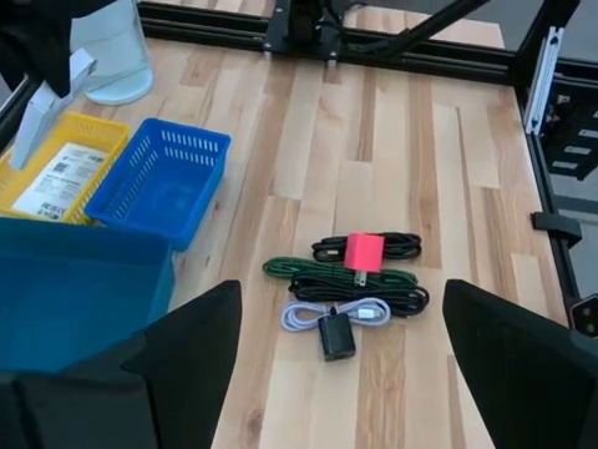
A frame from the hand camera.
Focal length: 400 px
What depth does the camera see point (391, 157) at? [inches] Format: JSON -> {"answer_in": 22.3}
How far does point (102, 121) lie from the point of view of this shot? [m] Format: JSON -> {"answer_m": 0.501}
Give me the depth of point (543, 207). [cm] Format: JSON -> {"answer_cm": 53.0}
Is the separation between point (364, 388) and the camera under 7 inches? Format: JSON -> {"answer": false}
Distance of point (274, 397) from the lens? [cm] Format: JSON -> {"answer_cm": 38.7}
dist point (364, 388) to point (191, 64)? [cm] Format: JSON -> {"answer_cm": 55.0}
